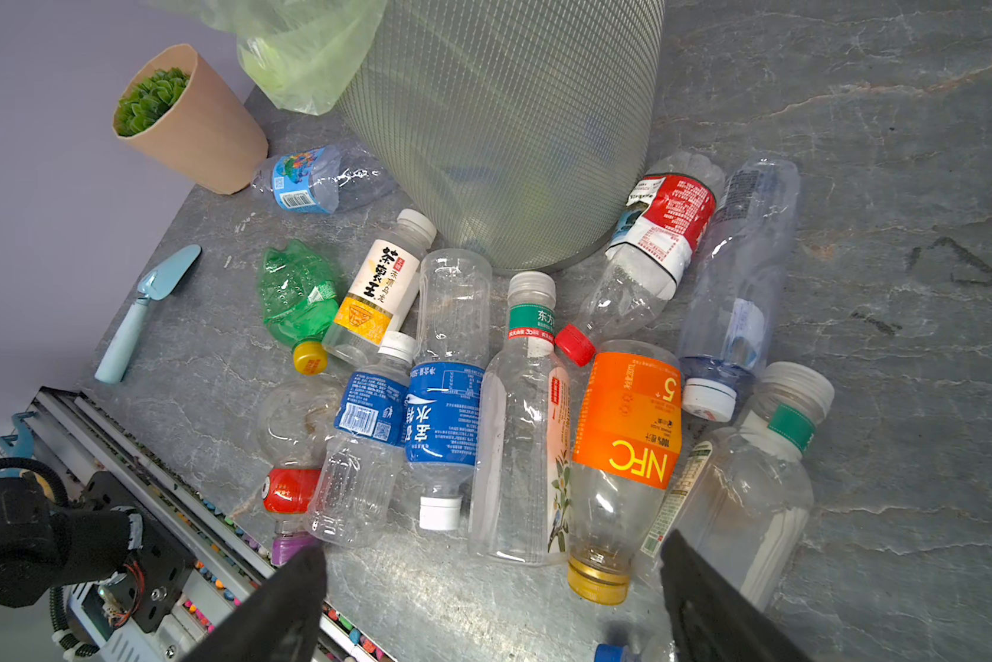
I need to line up with the bin at <503, 122>. How far sideways?
Right by 0.8cm
Approach-axis distance from fingertips to the bin at <503, 122>, please.
[A] 58.0cm [B] 18.0cm [C] 32.3cm
B
In the wrist camera's image, what's the vertical gap between the bin at <503, 122> and the gripper's pointing direction?
[A] down by 9.0cm [B] up by 9.0cm
B
